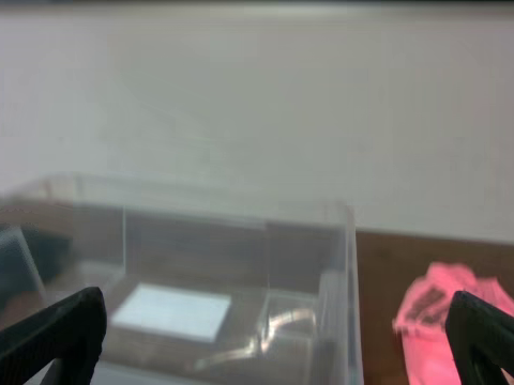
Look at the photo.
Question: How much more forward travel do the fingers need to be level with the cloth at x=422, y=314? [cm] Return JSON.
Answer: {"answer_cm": 20.9}

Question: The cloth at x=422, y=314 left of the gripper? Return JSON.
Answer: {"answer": false}

